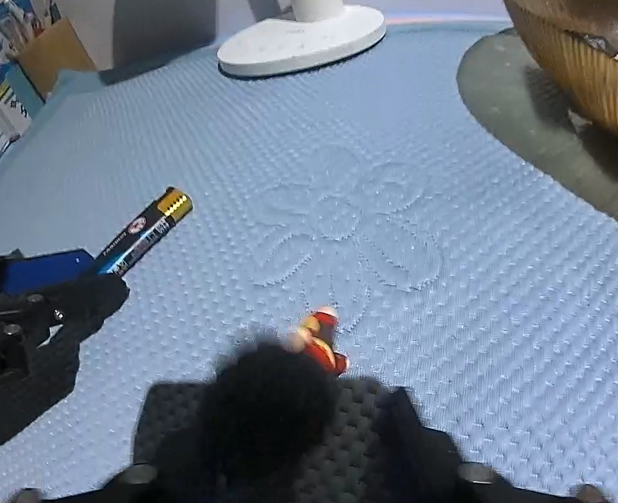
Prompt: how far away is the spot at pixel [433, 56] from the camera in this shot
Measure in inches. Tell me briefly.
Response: The camera is separated from the spot at pixel [433, 56] by 10.6 in.

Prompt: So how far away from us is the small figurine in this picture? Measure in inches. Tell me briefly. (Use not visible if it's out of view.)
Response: Seen from the camera, the small figurine lies at a depth of 5.3 in.

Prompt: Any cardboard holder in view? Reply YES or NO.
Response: YES

